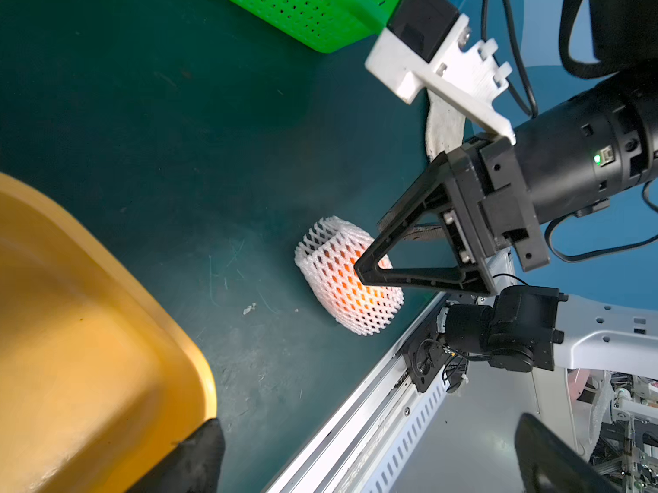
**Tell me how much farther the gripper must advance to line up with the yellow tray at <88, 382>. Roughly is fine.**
The yellow tray at <88, 382> is 5 cm ahead.

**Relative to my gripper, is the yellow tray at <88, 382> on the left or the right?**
I'd say left.

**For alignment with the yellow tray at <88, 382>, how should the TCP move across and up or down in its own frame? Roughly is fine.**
The gripper should go 16 cm left and 4 cm down.

